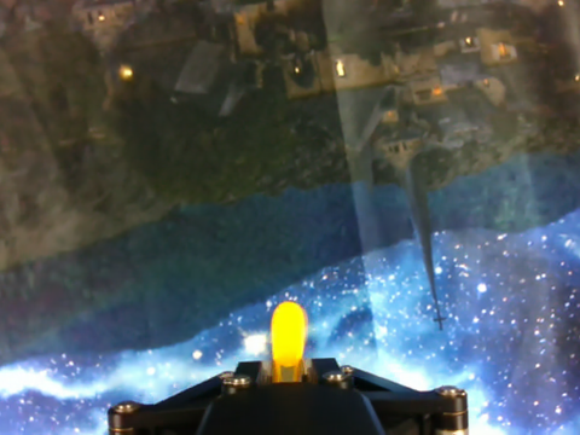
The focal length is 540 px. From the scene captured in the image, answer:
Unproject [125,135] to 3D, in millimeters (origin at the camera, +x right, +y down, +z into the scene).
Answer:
(-83, -41, 276)

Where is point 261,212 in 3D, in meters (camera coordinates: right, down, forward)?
(-0.015, -0.003, 0.279)

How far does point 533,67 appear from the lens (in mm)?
283

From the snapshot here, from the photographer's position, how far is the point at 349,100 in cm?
28.0

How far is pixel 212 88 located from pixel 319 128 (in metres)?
0.058

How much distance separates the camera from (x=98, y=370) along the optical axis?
0.276 meters

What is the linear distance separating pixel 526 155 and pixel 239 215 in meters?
0.151

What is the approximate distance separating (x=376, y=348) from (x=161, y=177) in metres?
0.141

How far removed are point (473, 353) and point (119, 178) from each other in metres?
0.203

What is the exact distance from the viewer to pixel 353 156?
0.280 m

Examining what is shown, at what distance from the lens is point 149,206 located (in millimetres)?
277

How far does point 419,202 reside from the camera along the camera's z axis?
0.282m

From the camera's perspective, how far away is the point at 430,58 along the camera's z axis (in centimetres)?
28.1

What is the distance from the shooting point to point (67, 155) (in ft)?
0.902

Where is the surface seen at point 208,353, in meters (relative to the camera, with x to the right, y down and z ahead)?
(-0.042, 0.069, 0.278)

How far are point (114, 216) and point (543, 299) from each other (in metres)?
0.225

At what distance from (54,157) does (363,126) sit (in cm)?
15.6

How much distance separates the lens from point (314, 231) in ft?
0.918
